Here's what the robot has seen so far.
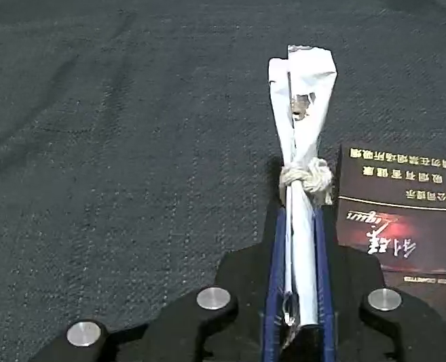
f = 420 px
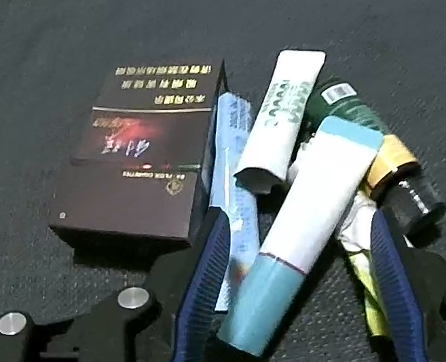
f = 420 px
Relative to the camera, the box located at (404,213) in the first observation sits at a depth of 15.2 cm.
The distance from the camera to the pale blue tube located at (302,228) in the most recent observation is 13.0 cm.
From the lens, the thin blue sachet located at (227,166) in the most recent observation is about 15.5 cm away.
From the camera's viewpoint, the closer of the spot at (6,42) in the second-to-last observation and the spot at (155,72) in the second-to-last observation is the spot at (155,72) in the second-to-last observation.
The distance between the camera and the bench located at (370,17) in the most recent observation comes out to 21.5 cm.
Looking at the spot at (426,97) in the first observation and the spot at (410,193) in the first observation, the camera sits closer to the spot at (410,193) in the first observation.
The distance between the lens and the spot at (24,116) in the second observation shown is 21.0 cm.
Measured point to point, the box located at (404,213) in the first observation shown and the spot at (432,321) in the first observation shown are 9.1 cm apart.
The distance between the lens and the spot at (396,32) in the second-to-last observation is 25.6 cm.
